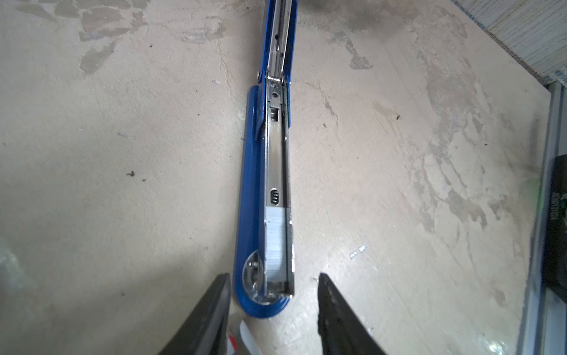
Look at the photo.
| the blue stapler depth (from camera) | 4.1 inches. |
